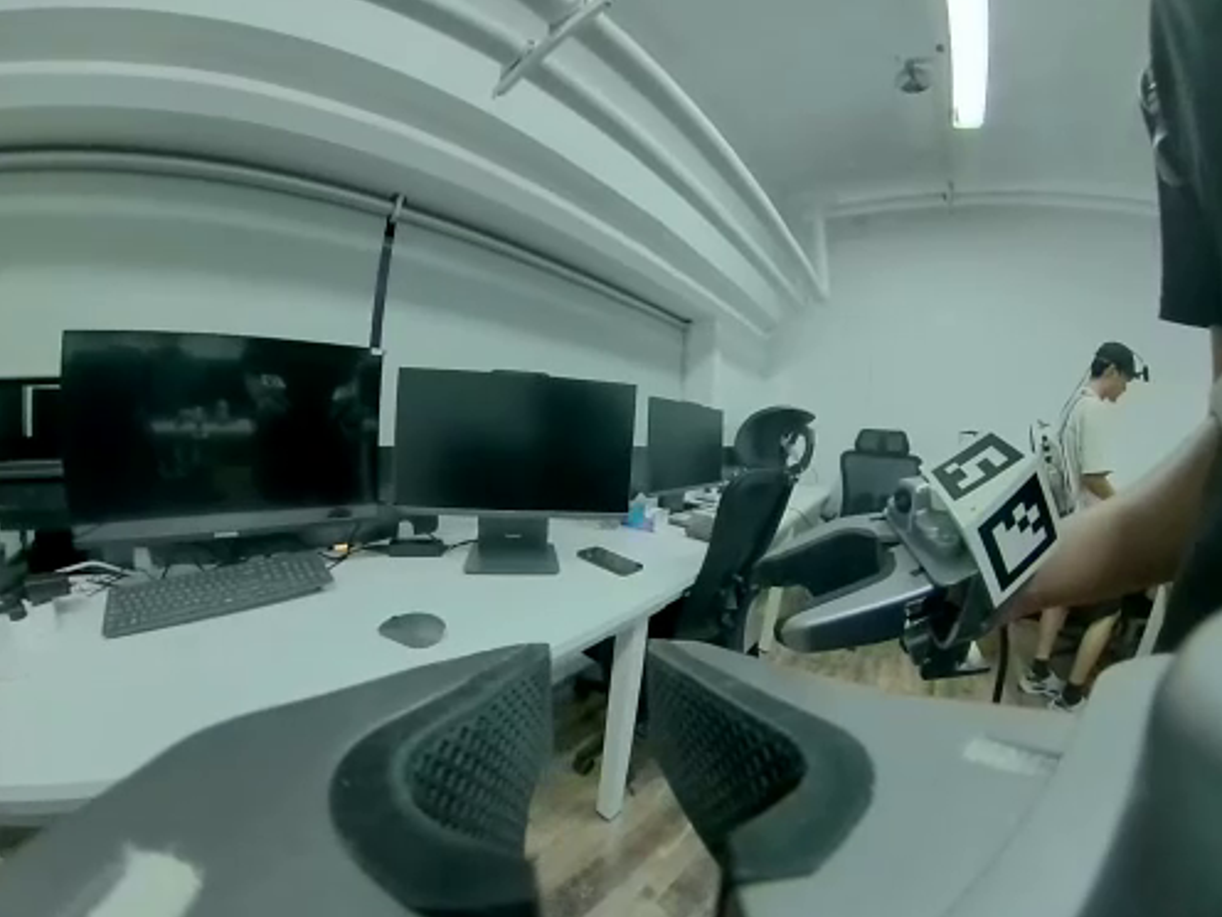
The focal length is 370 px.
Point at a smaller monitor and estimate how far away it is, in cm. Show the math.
Location: (683, 430)
Edge pixels: (686, 403), (686, 489)
Size in pixels = 489 - 403 = 86 px
Actual size ≈ 31.6 cm
Distance = focal length × actual size / size in pixels = 370 × 31.6 / 86 = 136.0 cm
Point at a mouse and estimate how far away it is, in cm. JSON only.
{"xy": [410, 627], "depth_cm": 50.1}
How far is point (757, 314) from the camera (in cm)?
248.7
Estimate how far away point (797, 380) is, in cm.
269.5
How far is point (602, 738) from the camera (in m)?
1.115
